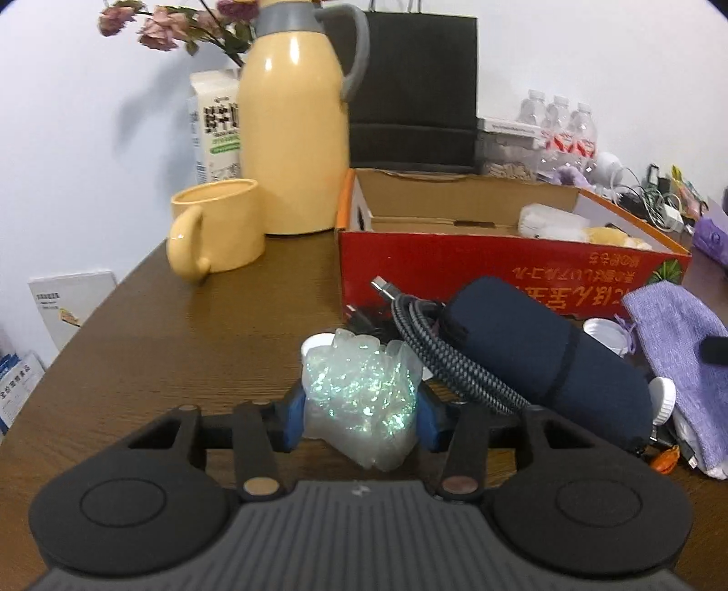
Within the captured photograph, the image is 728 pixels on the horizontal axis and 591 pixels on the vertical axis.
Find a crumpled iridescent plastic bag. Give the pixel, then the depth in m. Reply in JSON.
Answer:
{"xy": [364, 396], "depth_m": 0.132}

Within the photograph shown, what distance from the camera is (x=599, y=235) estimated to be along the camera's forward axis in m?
0.232

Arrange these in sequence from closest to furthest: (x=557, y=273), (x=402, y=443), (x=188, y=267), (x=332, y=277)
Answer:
(x=402, y=443), (x=557, y=273), (x=188, y=267), (x=332, y=277)

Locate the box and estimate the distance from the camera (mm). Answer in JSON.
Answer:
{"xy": [501, 259], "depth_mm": 209}

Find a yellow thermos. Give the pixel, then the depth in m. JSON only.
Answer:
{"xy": [296, 127], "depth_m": 0.330}

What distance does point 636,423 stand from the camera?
0.116 m

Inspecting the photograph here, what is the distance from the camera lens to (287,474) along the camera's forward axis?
14.2 centimetres

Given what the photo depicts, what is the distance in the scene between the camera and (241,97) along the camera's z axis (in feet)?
1.049

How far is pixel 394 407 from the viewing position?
0.426 ft

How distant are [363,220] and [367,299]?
13.7cm

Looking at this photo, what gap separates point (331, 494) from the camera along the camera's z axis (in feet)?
0.186

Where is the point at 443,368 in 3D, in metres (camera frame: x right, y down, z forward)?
(0.033, 0.026, 0.133)

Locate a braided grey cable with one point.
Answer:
(437, 350)

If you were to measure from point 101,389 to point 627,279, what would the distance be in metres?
0.406

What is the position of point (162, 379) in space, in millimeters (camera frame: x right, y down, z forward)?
(-132, 50, 193)

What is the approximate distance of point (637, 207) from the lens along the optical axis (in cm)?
56.2

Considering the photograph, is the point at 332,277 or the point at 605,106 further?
the point at 605,106

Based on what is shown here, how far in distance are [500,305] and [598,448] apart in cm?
10.7

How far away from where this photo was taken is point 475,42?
388 millimetres

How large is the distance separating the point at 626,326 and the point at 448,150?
1.260 ft

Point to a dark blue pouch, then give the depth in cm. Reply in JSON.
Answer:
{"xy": [546, 359], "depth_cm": 13.7}

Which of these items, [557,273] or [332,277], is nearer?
[557,273]

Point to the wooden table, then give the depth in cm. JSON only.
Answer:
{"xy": [182, 346], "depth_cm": 22.3}
